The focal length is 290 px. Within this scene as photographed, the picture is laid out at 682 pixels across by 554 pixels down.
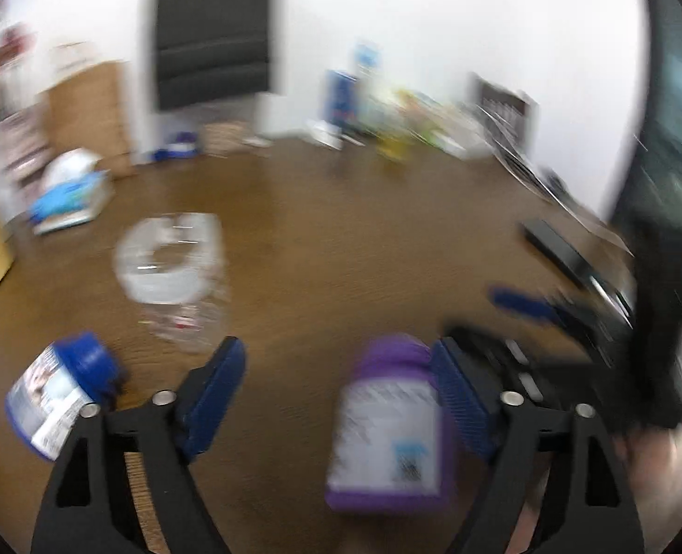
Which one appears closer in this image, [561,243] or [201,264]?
[201,264]

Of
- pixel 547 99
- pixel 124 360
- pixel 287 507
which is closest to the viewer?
pixel 287 507

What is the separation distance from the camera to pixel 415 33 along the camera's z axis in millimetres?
598

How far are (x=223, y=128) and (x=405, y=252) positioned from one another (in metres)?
0.46

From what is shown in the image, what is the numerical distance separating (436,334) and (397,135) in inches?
17.59

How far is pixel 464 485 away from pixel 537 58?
161.9 cm

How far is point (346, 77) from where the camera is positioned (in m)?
0.59

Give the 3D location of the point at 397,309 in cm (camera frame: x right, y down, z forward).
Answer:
(4.9, 2.8, 24.4)

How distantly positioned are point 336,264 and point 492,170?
52.9cm

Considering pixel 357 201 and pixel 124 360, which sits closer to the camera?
pixel 124 360

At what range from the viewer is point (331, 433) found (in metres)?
0.16

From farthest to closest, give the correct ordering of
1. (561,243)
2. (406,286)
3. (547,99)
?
(547,99), (561,243), (406,286)

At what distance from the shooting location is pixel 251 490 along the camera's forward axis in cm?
12.7

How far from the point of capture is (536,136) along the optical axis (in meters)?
1.04

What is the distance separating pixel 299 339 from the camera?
0.704 ft

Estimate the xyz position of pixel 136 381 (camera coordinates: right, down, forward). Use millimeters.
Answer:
(-153, 81, 166)

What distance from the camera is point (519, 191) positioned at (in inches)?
20.01

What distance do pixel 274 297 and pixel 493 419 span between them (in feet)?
0.68

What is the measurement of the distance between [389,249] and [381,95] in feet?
2.10

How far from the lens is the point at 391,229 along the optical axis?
33.8 centimetres

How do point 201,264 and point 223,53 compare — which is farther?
point 223,53

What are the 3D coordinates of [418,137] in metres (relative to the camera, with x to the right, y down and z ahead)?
(0.220, -0.389, 0.719)

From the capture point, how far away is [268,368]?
0.19m
